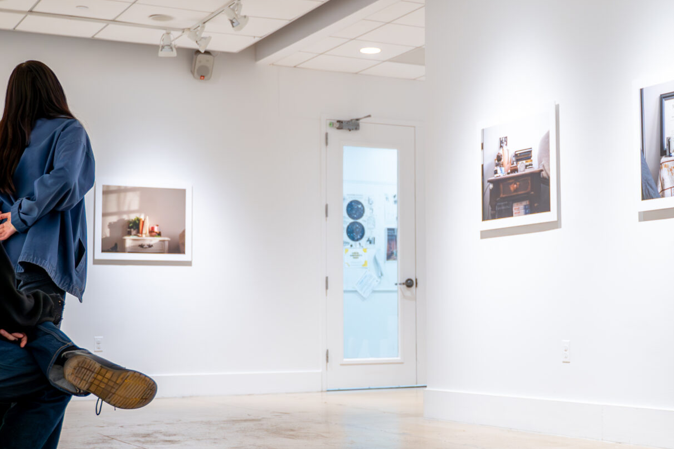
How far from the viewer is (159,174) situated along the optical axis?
9.54 metres

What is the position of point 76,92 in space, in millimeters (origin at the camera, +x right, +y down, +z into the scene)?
(-2240, -1155, 9398)

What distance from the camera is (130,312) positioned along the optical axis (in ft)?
30.4

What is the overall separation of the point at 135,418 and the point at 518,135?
3.15 m

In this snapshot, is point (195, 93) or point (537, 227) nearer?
point (537, 227)

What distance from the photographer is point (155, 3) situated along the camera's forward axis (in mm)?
8231

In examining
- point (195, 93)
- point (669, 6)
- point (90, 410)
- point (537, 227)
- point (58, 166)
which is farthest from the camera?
point (195, 93)

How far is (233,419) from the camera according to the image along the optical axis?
6869 mm

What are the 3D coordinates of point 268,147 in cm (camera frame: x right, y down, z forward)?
(-63, -72, 988)

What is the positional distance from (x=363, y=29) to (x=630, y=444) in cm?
458

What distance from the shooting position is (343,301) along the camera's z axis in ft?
32.2

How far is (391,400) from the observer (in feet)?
27.1

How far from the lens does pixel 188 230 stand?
9.54 metres

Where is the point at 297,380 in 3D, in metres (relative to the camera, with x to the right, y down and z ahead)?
(-0.35, 1.43, 9.67)

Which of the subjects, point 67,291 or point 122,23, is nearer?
point 67,291

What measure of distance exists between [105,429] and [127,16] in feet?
12.3

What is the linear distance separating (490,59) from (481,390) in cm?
204

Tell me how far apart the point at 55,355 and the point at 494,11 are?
4.18 meters

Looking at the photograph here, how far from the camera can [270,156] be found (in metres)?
9.88

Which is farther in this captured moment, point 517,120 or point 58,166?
point 517,120

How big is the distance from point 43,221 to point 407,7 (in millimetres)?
4799

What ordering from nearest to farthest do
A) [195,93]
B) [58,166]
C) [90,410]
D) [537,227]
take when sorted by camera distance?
1. [58,166]
2. [537,227]
3. [90,410]
4. [195,93]

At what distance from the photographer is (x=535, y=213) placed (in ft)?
19.1
